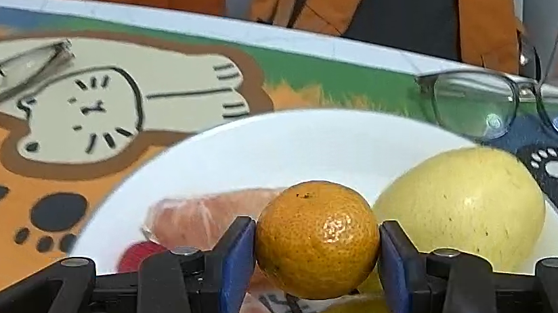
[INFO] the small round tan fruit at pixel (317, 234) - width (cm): 3.3
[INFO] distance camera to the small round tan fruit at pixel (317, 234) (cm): 12.8
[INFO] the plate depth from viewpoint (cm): 24.4
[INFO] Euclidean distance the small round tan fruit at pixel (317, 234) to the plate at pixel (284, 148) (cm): 11.9
